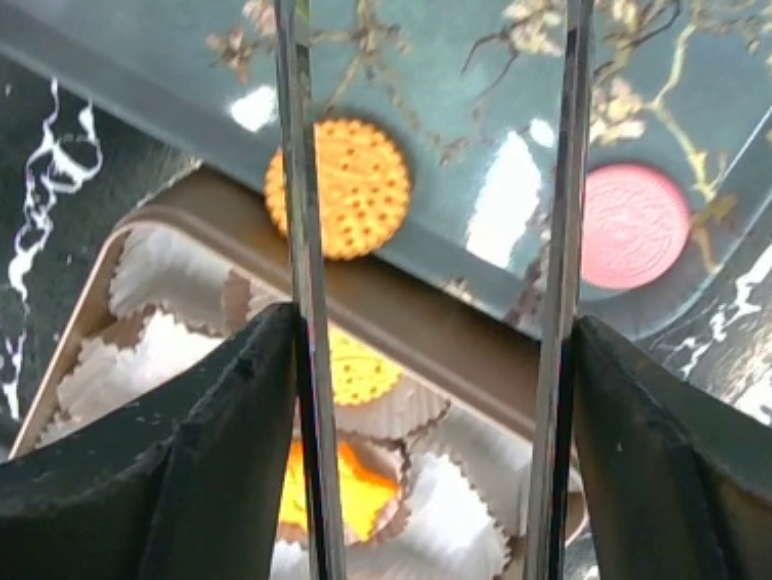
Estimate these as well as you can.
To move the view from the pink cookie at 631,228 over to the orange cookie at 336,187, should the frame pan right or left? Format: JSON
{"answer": "left"}

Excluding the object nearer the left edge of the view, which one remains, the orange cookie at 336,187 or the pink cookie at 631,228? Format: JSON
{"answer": "the pink cookie"}

